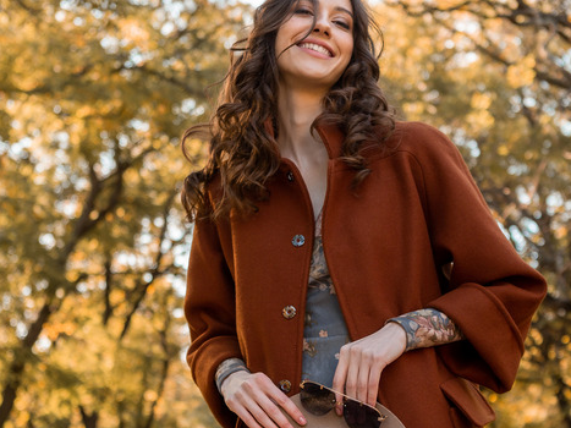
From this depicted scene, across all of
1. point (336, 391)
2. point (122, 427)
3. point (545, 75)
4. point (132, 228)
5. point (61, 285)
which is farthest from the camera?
point (122, 427)

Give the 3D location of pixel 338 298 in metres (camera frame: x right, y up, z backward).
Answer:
(0.12, -0.19, -2.30)

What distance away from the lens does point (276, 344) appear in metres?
2.28

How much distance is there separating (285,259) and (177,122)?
1148 cm

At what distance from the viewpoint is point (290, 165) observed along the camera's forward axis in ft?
8.24

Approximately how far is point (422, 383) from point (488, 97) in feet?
31.9

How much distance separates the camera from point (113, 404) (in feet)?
54.9

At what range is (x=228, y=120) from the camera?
8.97 feet

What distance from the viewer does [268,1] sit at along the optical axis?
2.72 m

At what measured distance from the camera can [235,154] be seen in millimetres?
2616

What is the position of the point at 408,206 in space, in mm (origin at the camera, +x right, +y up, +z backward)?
(282, 18, -2338)

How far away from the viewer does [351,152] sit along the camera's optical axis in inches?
94.4

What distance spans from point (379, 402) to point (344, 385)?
10 centimetres

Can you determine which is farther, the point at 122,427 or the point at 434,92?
the point at 122,427

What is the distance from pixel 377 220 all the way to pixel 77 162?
1577cm

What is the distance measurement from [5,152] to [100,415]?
7.32 meters

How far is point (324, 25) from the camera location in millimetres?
2595

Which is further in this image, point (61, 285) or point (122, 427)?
point (122, 427)

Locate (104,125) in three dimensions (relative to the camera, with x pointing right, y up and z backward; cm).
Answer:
(-230, 113, -1283)

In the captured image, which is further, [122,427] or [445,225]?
[122,427]

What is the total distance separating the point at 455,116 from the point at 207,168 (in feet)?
35.9

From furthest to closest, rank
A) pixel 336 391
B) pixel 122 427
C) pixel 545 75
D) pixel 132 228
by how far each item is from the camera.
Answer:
pixel 122 427 → pixel 132 228 → pixel 545 75 → pixel 336 391

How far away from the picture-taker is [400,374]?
216cm
